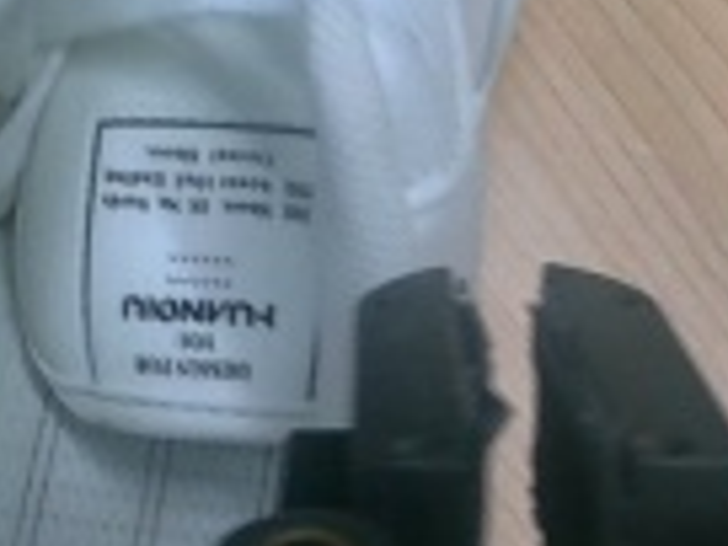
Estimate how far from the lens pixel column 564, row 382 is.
9.3 centimetres

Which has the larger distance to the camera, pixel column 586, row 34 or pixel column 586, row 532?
pixel column 586, row 34

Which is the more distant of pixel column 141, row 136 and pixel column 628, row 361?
pixel column 141, row 136

